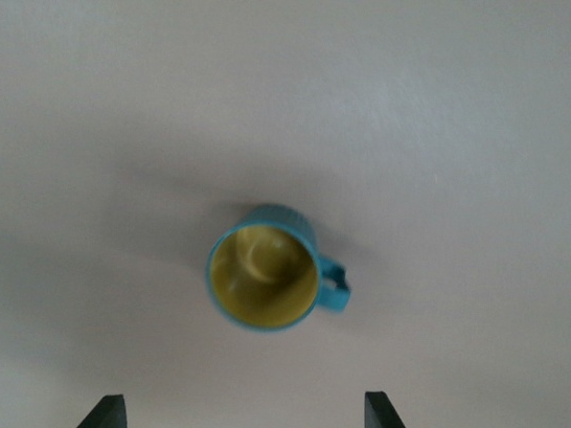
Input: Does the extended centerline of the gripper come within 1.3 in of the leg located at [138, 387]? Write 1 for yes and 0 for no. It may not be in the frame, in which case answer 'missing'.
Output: missing
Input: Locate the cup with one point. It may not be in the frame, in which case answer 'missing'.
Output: [265, 279]
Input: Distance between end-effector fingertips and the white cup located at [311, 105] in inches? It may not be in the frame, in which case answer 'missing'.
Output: missing
